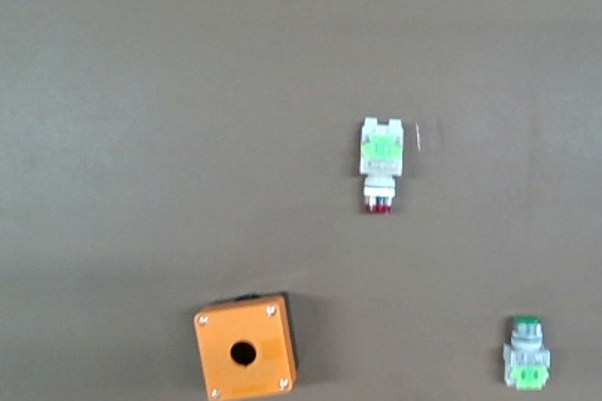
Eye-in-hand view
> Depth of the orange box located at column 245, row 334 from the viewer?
47.8 cm
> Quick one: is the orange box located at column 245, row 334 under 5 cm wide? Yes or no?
No
